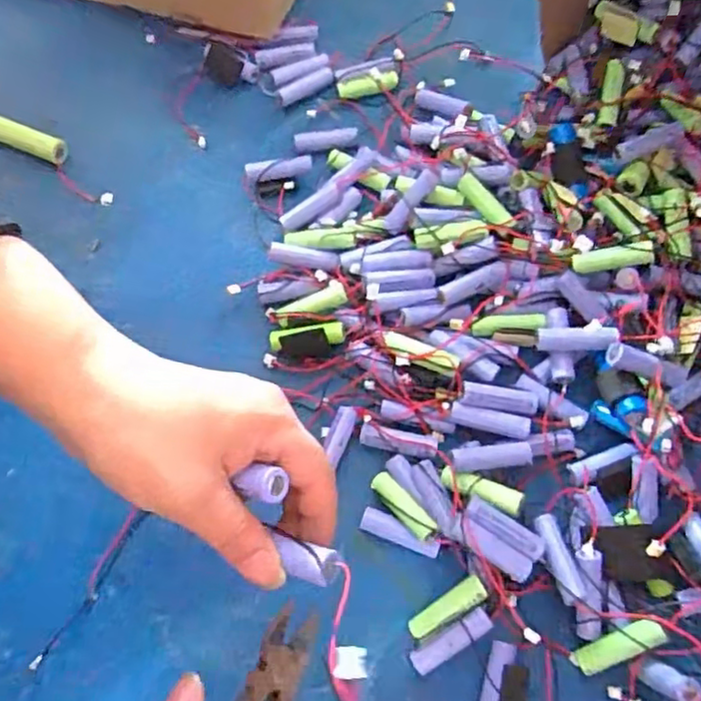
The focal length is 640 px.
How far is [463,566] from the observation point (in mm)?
376

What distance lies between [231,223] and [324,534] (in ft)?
0.986

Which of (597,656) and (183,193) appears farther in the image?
(183,193)

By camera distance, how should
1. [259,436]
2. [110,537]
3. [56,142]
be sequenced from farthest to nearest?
[56,142] → [110,537] → [259,436]

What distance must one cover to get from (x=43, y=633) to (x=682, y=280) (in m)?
0.465

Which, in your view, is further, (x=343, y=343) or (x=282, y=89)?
(x=282, y=89)

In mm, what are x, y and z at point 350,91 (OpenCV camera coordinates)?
(1, -209, 519)

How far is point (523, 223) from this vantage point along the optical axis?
43.1cm

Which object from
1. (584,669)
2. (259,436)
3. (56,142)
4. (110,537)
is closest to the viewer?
(259,436)

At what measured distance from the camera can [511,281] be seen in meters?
0.437

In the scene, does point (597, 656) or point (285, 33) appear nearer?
point (597, 656)

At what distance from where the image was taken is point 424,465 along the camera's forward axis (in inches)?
15.23

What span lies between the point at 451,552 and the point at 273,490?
6.92 inches

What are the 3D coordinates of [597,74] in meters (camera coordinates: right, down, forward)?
(0.191, -0.214, 0.493)

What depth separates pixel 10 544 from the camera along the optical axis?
0.412 metres

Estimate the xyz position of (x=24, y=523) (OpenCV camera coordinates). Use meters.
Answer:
(-0.210, 0.112, 0.415)

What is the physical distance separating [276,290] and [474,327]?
139 millimetres

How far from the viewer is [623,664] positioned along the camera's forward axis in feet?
1.153

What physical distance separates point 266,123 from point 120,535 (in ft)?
1.116

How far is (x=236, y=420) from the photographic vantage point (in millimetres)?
237

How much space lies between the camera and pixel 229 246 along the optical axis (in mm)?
483

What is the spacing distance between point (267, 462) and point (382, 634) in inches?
7.14

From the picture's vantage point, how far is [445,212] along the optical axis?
44.1cm
